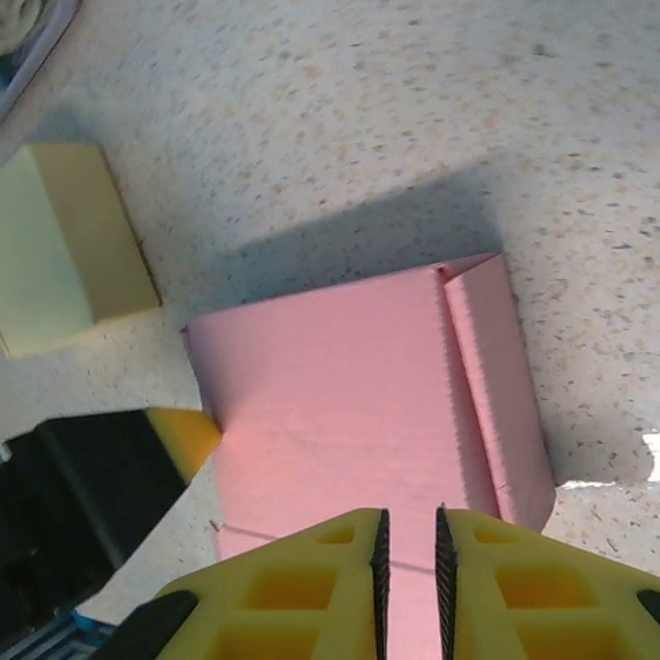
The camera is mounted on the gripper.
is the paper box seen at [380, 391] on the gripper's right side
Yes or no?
no

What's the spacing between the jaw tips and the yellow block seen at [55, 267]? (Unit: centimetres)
~30.3 centimetres

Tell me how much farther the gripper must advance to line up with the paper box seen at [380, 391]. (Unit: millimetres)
~92 millimetres

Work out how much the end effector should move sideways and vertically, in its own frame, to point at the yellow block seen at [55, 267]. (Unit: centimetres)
left 20.3 centimetres and down 2.8 centimetres

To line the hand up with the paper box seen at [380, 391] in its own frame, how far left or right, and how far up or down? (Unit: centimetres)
left 1.0 centimetres and down 2.8 centimetres

